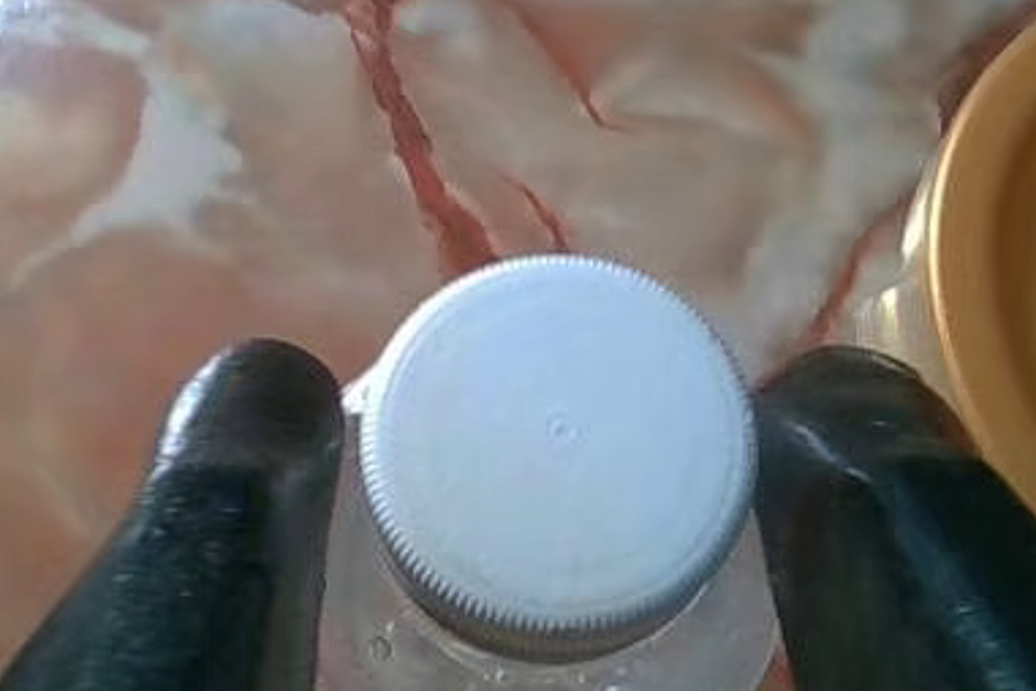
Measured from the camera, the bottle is 9 cm away.
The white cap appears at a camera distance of 9 cm.
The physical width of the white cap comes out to 3 cm.
